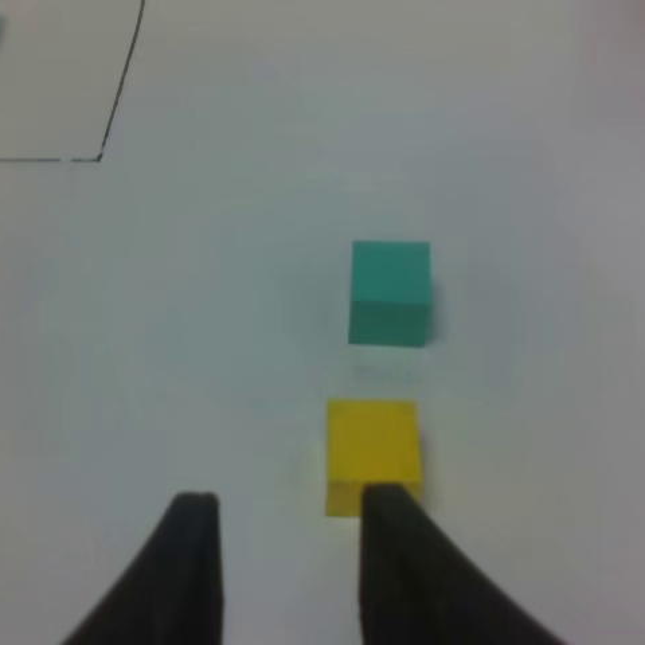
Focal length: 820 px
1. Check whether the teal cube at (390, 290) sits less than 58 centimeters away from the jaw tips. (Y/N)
Y
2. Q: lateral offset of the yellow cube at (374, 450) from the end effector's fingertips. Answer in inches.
right: 2.2 inches
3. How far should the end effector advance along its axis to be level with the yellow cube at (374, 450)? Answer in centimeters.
21.0 centimeters
